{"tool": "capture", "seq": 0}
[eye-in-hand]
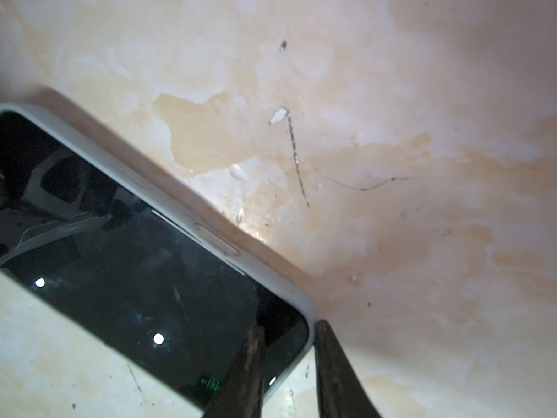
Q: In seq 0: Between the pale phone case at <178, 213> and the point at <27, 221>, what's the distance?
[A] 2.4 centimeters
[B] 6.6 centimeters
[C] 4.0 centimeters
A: [B] 6.6 centimeters
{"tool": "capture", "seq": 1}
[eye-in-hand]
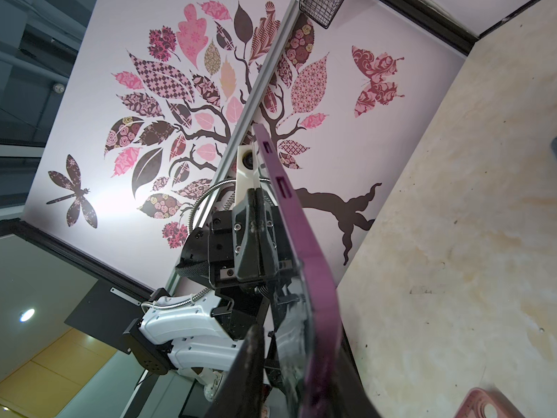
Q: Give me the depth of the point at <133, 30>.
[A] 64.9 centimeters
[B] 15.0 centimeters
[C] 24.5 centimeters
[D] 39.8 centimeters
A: [A] 64.9 centimeters
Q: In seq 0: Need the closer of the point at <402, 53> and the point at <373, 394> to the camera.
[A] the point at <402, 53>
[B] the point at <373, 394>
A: [A] the point at <402, 53>
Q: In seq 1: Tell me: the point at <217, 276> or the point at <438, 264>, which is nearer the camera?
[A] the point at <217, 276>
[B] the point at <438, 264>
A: [A] the point at <217, 276>
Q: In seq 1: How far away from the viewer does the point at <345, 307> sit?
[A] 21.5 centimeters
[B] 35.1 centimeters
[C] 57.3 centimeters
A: [C] 57.3 centimeters
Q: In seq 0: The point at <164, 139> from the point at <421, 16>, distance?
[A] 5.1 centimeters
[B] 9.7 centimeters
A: [B] 9.7 centimeters
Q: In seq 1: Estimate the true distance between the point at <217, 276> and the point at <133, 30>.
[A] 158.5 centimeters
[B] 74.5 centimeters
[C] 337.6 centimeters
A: [B] 74.5 centimeters
